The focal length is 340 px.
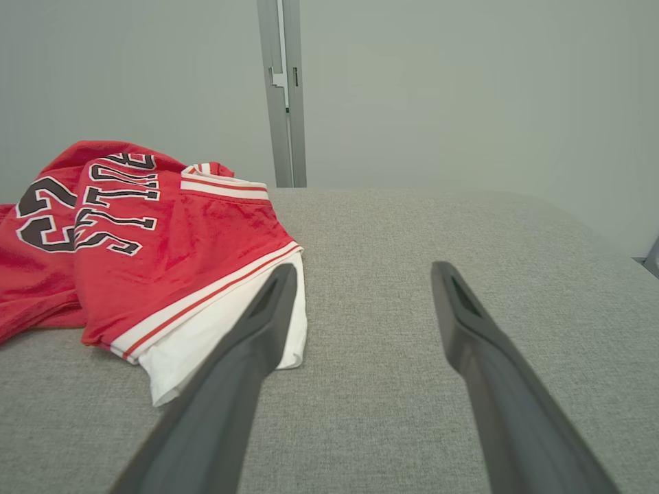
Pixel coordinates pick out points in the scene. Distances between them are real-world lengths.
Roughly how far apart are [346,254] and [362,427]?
6.46 inches

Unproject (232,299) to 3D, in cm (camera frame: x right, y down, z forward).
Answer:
(-7.3, 4.0, 25.8)

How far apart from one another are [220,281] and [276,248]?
6.1cm

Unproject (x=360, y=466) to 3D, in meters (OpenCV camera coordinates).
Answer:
(0.016, 0.118, 0.179)

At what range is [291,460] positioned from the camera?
0.182 meters

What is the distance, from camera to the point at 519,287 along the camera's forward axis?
0.295 meters

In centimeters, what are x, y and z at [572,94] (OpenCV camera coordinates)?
(50.1, -31.7, 65.3)

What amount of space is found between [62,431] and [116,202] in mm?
176

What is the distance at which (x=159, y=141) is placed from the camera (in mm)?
710

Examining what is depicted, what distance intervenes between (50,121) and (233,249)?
66.8 cm

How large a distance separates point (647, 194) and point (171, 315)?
3.534 feet

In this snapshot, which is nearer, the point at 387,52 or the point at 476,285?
the point at 476,285

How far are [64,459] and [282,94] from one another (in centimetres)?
63.8

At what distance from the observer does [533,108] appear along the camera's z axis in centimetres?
66.9

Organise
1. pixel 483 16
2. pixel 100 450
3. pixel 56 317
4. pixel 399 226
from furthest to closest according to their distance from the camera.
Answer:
1. pixel 483 16
2. pixel 399 226
3. pixel 56 317
4. pixel 100 450

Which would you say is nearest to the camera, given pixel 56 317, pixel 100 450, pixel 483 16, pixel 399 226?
pixel 100 450

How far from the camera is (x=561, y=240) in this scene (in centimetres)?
36.8

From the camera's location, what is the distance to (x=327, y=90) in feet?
2.166

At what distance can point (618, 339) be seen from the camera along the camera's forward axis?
24.8cm

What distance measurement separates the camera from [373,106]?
2.210 ft

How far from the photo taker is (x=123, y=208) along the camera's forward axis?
0.290 m

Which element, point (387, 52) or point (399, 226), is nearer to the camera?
point (399, 226)

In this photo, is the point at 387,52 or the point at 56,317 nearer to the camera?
the point at 56,317
